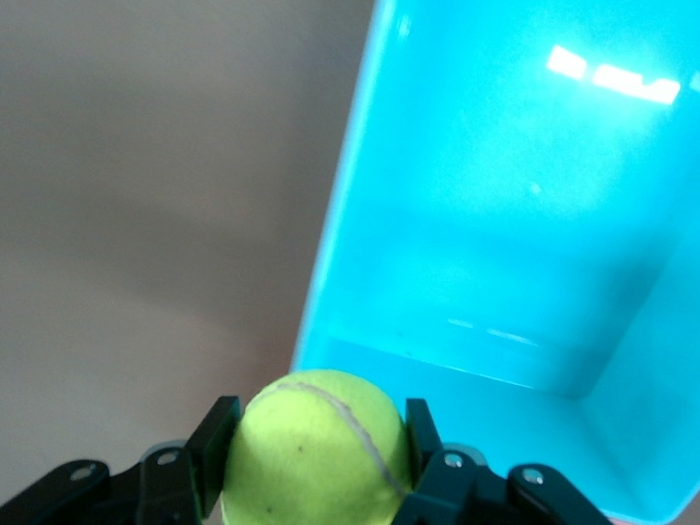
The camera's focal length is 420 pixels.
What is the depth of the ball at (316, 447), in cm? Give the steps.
True size ~ 5.6 cm
Endpoints: (230, 447), (406, 447)
Apparent size = 406 - 230 = 176 px
Distance = focal length * true size / apparent size = 420 * 5.6 / 176 = 13.4 cm
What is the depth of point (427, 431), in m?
0.13
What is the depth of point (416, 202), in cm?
28.8
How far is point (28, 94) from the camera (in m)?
0.28
